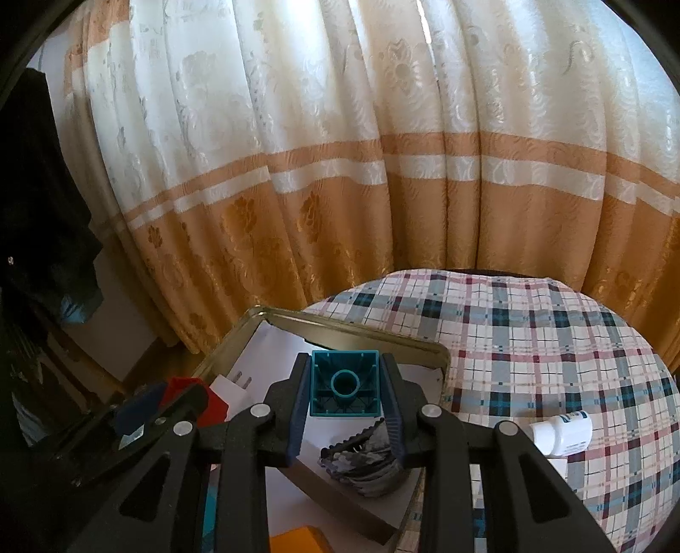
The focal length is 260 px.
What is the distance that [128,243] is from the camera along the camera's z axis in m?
0.692

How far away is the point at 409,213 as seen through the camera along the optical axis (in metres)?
0.372

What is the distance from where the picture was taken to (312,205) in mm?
415

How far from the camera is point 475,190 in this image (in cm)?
29.7

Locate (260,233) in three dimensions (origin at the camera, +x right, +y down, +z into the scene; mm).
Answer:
(-181, -131, 543)

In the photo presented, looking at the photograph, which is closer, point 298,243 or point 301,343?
point 301,343

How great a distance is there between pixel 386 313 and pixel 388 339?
7.7 centimetres

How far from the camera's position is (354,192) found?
0.395 metres

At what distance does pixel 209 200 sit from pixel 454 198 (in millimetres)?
448

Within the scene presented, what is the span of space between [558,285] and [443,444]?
1.082 ft

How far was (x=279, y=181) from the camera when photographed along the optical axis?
0.370 metres

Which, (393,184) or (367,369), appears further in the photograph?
(393,184)

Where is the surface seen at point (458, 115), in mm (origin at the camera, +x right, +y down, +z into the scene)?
(144, -221, 247)

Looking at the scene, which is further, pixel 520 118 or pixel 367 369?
pixel 520 118

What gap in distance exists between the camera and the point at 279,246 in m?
0.582

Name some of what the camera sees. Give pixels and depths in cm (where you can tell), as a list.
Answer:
- white bottle (561, 432)
- orange block (298, 540)
- plaid tablecloth (531, 340): 22.3 cm
- red block (213, 404): 15.1 cm
- dark hair clip (361, 460): 14.1 cm
- teal building block (344, 389): 11.6 cm

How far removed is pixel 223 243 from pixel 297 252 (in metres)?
0.197

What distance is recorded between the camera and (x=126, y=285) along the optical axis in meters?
0.877
